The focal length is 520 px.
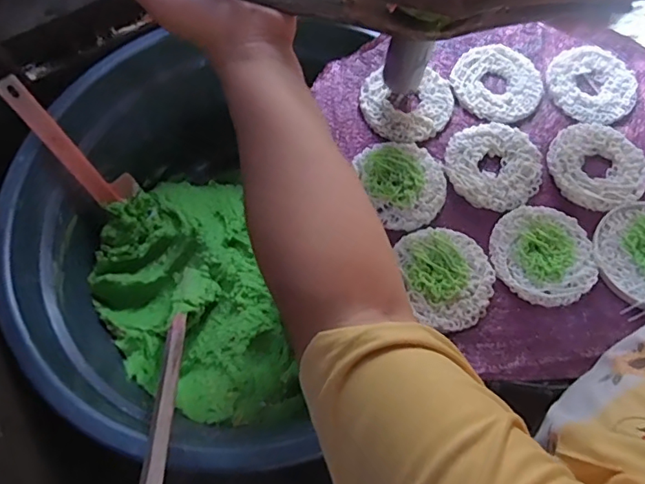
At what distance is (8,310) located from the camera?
41.9 cm

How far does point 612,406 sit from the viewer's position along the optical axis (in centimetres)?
26.1

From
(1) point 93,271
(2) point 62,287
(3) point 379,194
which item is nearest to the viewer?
(3) point 379,194

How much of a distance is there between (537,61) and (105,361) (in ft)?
1.55

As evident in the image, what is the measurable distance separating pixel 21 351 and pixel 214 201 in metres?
0.24

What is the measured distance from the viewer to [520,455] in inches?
7.27

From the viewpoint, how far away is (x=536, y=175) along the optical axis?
1.347 ft

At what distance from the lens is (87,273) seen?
0.53 metres

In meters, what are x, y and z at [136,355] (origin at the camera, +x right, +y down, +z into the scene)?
(-0.168, 0.103, 0.504)

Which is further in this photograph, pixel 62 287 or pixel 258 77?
pixel 62 287

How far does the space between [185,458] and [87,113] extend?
358 mm

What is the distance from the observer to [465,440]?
0.616ft

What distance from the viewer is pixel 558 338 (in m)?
0.37

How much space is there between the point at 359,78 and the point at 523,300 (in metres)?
0.24

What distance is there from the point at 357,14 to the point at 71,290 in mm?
354

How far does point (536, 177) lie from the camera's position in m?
0.41

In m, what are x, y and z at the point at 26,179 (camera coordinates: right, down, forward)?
(-0.251, -0.055, 0.472)

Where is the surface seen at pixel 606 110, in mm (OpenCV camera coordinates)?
(250, -115, 425)

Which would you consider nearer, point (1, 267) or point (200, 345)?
point (1, 267)

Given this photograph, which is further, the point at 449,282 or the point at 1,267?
the point at 1,267

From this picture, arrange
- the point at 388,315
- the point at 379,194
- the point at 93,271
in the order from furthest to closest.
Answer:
the point at 93,271 → the point at 379,194 → the point at 388,315

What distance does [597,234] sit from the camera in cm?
38.8

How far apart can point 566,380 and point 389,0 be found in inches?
11.25
